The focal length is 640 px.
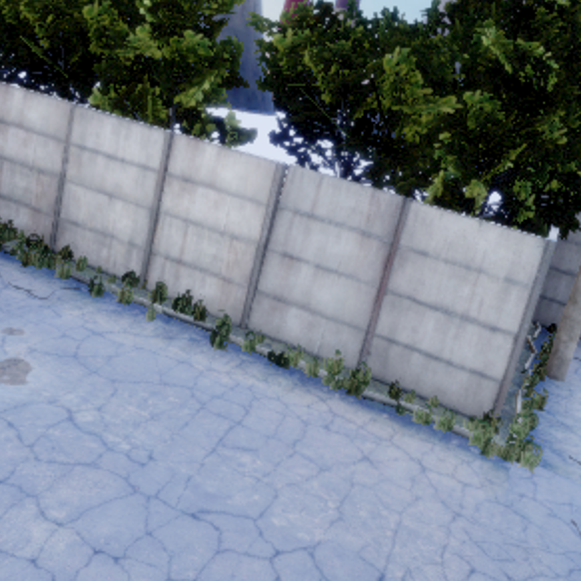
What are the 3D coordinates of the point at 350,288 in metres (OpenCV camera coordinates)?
(1.24, -0.10, 13.16)

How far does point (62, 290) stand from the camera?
1396 cm

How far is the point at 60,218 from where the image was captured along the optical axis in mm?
15703

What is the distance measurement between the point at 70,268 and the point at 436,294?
26.5ft

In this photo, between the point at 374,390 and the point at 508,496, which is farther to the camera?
the point at 374,390

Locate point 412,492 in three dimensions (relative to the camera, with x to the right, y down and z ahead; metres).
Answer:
(1.81, 2.93, 9.76)

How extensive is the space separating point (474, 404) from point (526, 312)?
210 centimetres

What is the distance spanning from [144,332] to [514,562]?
302 inches

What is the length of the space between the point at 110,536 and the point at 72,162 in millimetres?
10118

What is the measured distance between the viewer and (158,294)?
563 inches

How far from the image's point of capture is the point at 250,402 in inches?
441

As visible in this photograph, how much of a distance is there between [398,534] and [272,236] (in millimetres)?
6826

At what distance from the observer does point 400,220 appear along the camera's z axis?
41.1 ft

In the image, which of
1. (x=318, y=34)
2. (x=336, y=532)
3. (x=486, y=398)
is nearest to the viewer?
(x=336, y=532)

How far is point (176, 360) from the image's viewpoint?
12063 millimetres

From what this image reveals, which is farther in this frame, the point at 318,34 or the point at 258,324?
the point at 318,34

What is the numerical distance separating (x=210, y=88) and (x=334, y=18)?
395cm

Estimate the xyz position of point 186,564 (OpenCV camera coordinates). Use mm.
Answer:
(-1137, 2977, 7444)

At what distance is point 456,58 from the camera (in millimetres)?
16142

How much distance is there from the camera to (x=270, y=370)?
12.6 meters

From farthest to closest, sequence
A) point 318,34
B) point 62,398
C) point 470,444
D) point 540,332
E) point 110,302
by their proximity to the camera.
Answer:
point 540,332 > point 318,34 > point 110,302 > point 470,444 > point 62,398

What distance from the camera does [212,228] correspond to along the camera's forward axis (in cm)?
1407

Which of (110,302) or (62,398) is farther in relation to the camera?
(110,302)
